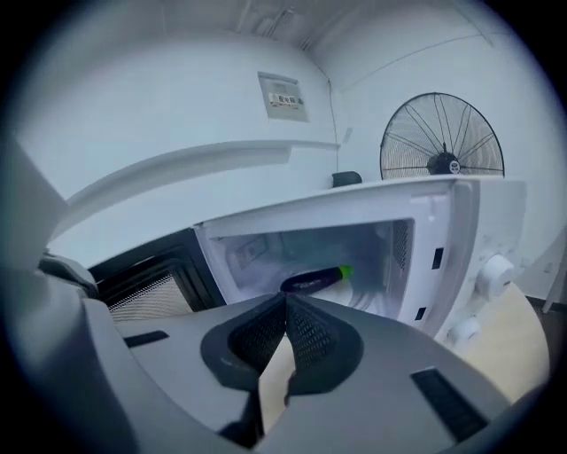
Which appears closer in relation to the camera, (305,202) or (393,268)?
(305,202)

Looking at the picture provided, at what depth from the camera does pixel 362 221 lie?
11.8cm

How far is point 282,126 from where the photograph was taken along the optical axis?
960mm

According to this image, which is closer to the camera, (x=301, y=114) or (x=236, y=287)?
(x=236, y=287)

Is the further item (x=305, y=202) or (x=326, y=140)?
(x=326, y=140)

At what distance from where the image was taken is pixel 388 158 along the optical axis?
1.868 feet

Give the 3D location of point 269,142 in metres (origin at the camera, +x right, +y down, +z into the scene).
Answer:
(-0.126, -0.687, 0.964)

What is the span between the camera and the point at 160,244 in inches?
6.33

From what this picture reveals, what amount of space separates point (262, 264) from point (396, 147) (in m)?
0.86

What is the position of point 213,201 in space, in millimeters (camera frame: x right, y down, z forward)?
(-533, -196, 921)

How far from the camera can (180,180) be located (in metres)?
0.78

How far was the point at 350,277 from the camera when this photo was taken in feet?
0.96

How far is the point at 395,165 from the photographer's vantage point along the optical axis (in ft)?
1.85

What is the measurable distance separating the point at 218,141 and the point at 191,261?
895 mm

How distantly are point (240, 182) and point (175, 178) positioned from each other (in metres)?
0.48

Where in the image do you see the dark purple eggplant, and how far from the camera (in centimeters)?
[316, 277], 25.6 centimeters

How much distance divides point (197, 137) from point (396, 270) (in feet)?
3.66

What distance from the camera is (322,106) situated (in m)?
1.15
